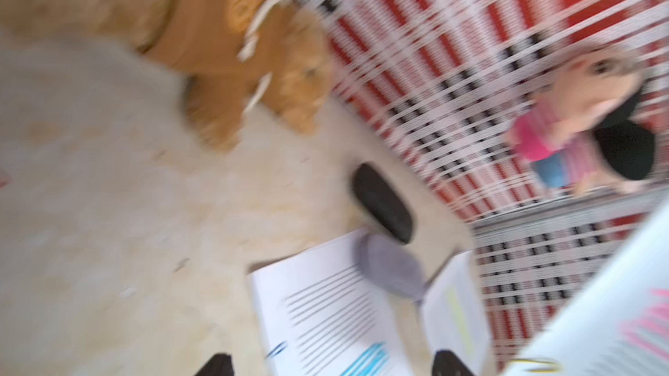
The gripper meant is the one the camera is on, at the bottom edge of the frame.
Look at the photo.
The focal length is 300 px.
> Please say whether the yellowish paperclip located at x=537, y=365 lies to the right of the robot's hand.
yep
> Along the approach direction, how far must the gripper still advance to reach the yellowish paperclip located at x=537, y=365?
10.5 centimetres
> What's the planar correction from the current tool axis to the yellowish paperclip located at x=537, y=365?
right by 17.8 centimetres and down by 14.7 centimetres
